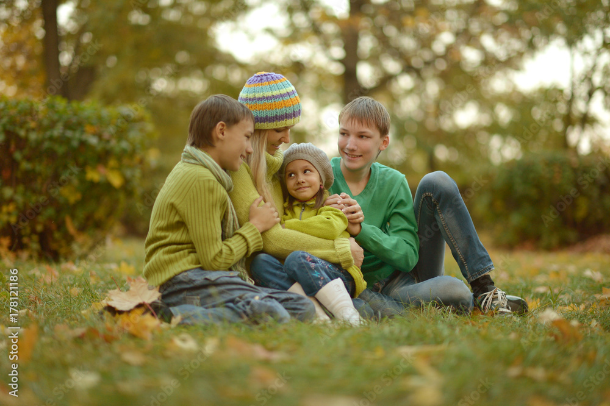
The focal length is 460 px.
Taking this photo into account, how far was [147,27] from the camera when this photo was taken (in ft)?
27.2

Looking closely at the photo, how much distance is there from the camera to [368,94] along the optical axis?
9.28m

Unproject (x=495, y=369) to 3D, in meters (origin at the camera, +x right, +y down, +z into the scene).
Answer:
(0.62, 0.55, 1.51)

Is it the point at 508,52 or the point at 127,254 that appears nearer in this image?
the point at 127,254

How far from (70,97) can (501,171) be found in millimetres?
7112

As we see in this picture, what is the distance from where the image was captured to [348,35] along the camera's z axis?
8.67m

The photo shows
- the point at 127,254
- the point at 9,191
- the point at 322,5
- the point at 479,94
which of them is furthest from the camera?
the point at 479,94

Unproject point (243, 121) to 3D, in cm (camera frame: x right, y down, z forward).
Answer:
(-31, -42, 236)

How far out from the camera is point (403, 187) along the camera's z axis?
2898mm

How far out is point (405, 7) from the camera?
8.47 m

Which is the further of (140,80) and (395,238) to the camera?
(140,80)

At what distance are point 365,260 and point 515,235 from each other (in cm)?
612

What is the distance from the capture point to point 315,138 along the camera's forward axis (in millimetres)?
9945

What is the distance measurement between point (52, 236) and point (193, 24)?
20.0ft

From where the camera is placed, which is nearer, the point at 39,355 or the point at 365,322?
the point at 39,355

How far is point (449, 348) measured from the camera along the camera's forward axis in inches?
65.2

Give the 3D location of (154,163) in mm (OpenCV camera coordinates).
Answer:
(-1616, -421, 4945)

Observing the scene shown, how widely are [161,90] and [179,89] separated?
0.72 meters

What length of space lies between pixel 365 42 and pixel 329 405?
29.5 ft

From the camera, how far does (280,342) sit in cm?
174

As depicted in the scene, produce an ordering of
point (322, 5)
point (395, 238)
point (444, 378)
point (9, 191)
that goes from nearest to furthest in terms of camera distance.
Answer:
point (444, 378)
point (395, 238)
point (9, 191)
point (322, 5)

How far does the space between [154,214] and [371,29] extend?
722 cm

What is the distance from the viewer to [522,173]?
25.9 ft
